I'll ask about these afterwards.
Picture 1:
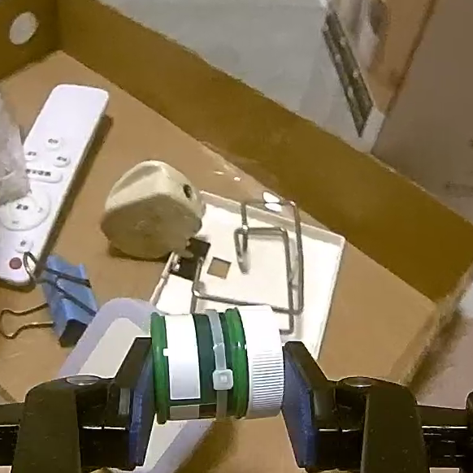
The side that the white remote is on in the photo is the left.
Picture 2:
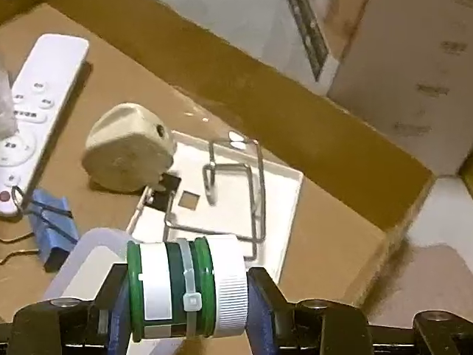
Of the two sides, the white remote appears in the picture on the left.
